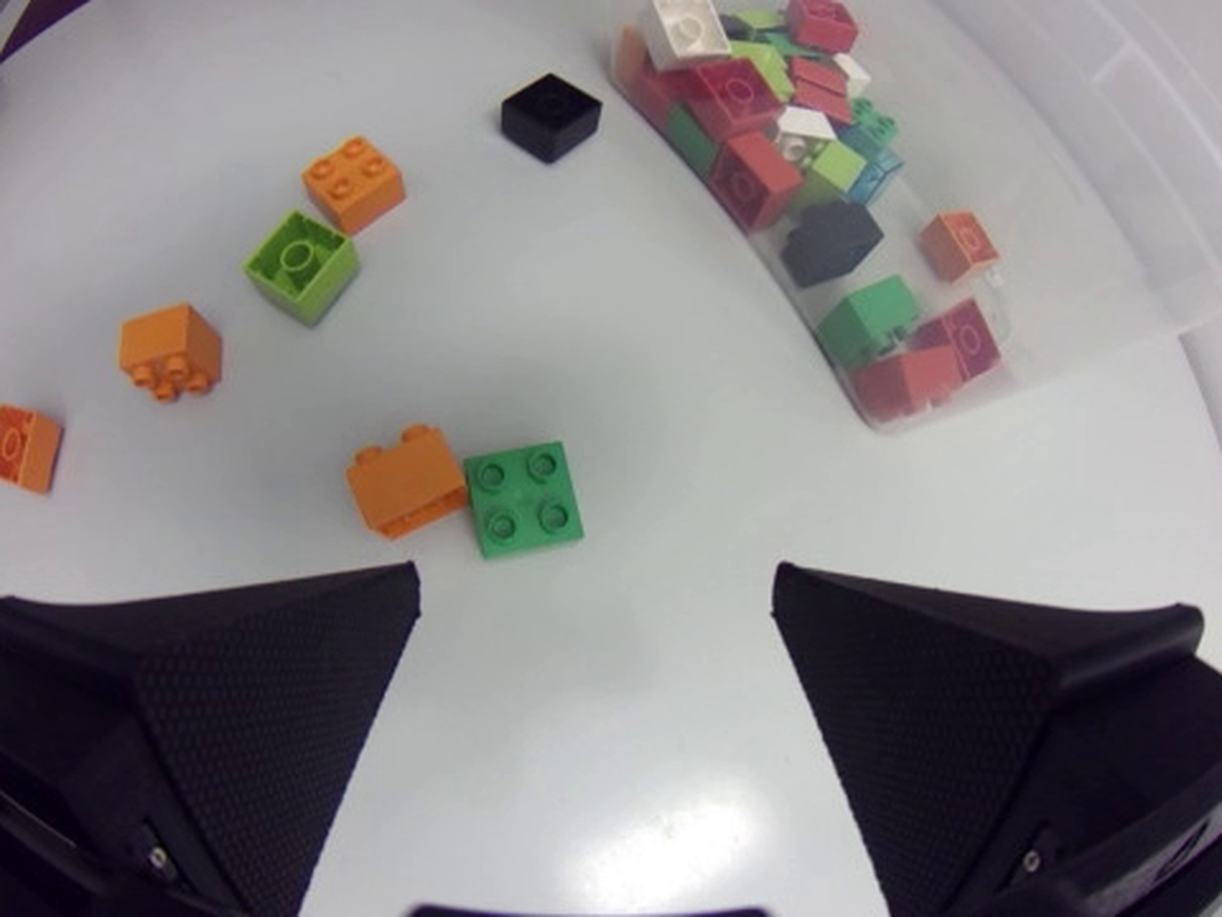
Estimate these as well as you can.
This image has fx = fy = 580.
[request] Is the width of the green brick above 7 centimetres?
(A) No
(B) Yes
[reply] (A) No
